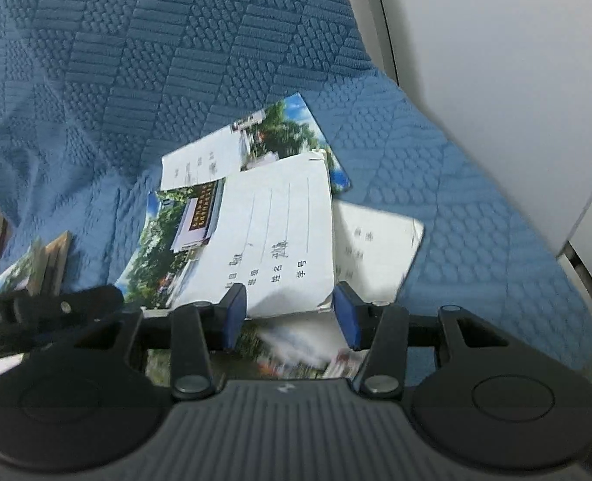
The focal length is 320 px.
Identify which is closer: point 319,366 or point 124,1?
point 319,366

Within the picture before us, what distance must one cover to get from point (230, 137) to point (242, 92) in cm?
7.2

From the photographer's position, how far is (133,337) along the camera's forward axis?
0.07m

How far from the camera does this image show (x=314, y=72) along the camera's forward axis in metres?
0.34

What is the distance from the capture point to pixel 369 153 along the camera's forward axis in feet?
0.81

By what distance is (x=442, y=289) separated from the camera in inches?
6.59

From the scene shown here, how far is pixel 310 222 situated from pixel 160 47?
0.27 m

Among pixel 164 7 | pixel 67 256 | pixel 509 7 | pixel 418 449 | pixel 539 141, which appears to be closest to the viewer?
pixel 418 449

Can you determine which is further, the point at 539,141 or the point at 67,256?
the point at 67,256

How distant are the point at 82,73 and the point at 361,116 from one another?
316 mm

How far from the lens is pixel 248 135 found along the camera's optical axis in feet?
1.05

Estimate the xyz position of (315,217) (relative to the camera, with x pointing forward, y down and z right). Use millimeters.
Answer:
(221, -15, 14)

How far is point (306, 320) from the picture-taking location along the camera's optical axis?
0.609ft

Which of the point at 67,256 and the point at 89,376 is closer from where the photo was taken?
the point at 89,376

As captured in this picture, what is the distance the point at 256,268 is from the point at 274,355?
0.199 ft

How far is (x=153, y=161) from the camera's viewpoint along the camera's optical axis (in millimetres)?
373

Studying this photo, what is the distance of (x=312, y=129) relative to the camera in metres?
0.29

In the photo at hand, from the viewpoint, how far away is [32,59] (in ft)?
0.77

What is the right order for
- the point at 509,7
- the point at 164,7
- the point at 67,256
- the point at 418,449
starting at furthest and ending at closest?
the point at 67,256, the point at 164,7, the point at 509,7, the point at 418,449

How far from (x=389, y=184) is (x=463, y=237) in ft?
0.22

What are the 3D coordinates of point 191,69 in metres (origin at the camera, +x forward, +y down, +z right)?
(0.321, -0.195, -0.120)

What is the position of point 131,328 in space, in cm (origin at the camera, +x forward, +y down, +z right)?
(7.7, 2.5, -4.4)

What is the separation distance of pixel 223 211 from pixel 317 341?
0.14m
